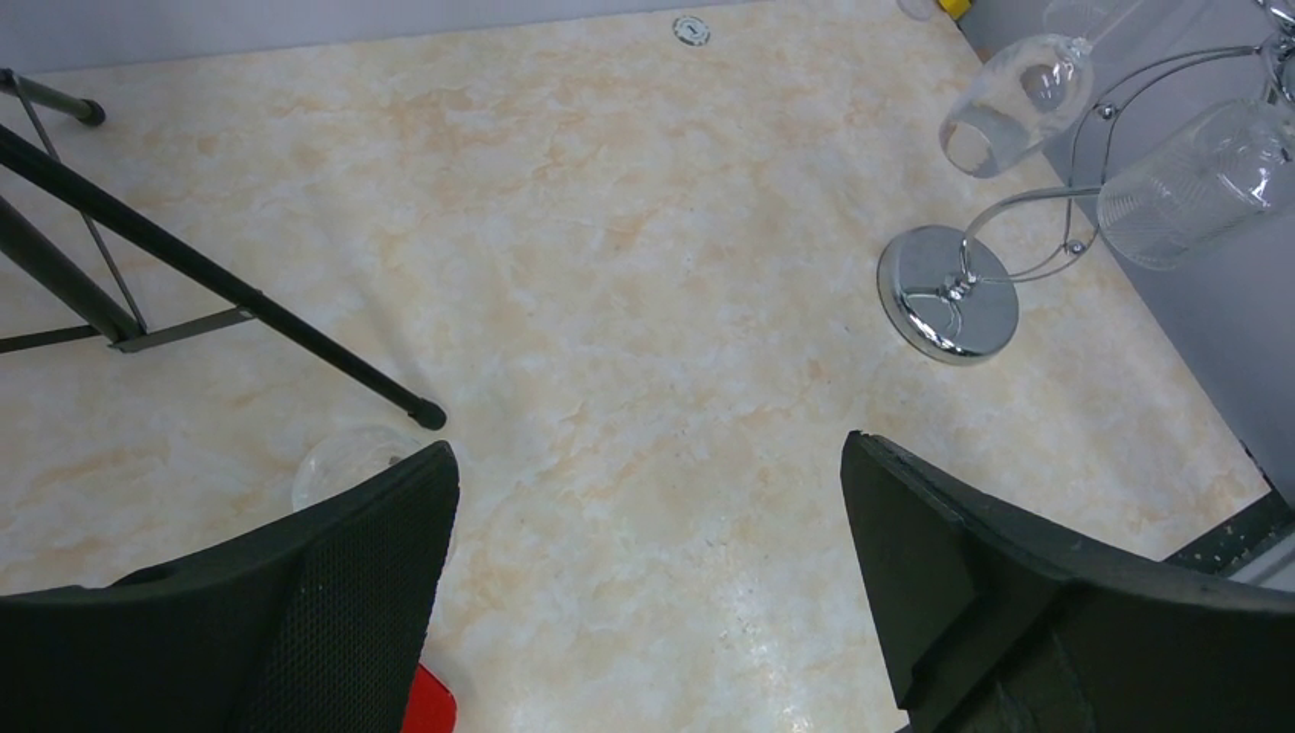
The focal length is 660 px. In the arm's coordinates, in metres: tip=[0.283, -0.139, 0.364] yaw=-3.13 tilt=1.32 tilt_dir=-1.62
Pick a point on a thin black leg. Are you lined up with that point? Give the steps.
Thin black leg: pixel (217, 283)
Spot straight below the gripper: (540, 606)
Offset right in the image: about -0.183 m
Offset up in the image: about 0.134 m
Image right, in the arm's axes = (cos(yaw), sin(yaw)) = (cos(-3.13), sin(-3.13)) = (-1.000, -0.012)
Image up, in the arm's axes = (-sin(yaw), cos(yaw)) = (0.012, -1.000)
Move = offset right * image right + offset up * image up = -0.183 * (-1.000, -0.012) + 0.134 * (0.012, -1.000) = (0.185, -0.132) m
Target = tip + move = (0.283, -0.139) + (0.185, -0.132) = (0.468, -0.271) m
Length of the move = sqrt(0.185^2 + (-0.132)^2) = 0.227 m
Lined up (within 0.02 m)? 0.227 >= 0.02, so no
